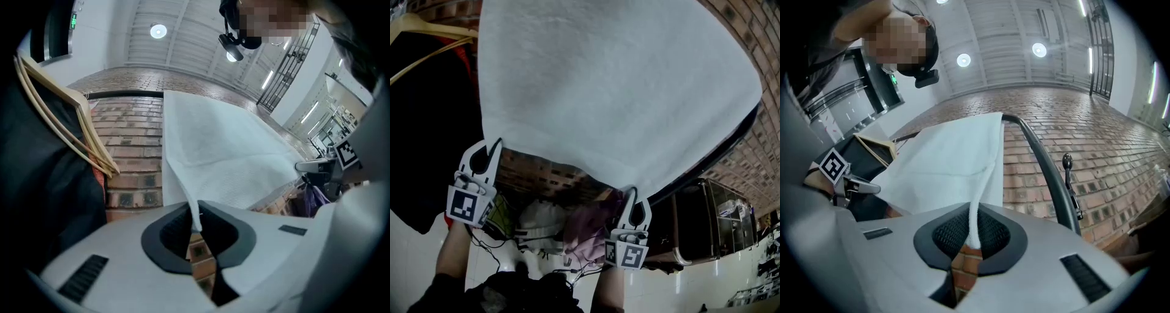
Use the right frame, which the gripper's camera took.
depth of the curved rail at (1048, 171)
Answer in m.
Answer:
About 0.12m.
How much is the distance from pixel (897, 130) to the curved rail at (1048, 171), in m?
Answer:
About 2.77m.
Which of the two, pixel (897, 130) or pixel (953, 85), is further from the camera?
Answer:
Pixel (953, 85).
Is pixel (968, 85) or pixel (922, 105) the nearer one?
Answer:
Pixel (922, 105).
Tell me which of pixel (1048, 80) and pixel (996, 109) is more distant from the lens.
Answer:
Pixel (1048, 80).
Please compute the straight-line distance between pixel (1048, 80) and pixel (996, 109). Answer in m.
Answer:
About 4.31m.
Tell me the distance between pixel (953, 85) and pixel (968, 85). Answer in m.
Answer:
About 0.75m.
